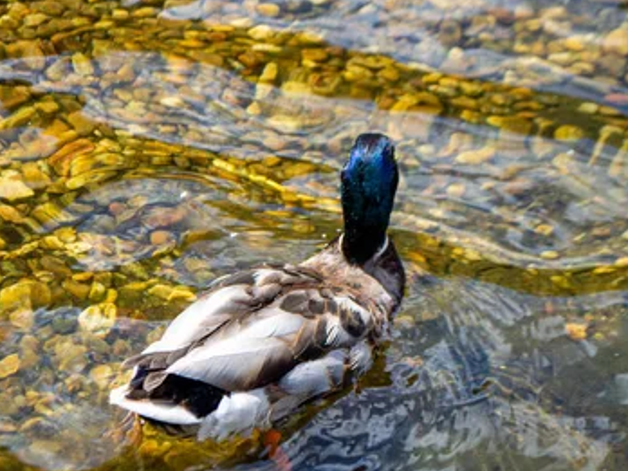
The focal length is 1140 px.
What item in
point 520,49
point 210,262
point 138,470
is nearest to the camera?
point 138,470

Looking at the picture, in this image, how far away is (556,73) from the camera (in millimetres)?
6374

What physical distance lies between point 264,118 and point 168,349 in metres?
2.07

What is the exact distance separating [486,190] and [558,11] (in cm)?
155

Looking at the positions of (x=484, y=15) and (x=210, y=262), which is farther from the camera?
(x=484, y=15)

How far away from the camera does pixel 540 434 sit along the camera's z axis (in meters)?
4.60

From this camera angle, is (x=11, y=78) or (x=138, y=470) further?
(x=11, y=78)

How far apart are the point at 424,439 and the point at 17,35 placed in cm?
338

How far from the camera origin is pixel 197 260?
5330mm

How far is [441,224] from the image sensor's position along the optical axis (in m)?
5.66

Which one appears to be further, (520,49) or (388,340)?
(520,49)

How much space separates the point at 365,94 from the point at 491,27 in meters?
0.95

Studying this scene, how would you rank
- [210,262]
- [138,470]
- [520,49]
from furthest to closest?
[520,49], [210,262], [138,470]

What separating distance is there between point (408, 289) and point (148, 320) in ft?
4.09

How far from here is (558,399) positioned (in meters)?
4.76

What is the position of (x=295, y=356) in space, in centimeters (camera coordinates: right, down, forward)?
(-8, 49, 458)

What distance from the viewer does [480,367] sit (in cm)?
493

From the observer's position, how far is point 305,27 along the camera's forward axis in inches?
259

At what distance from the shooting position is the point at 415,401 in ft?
15.7

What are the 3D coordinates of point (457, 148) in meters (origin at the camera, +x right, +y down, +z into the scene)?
(0.74, -0.45, 5.98)

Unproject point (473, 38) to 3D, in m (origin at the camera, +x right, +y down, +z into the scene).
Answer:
(0.90, -1.12, 6.58)

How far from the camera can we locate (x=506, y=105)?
244 inches

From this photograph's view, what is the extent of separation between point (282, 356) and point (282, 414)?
0.90ft
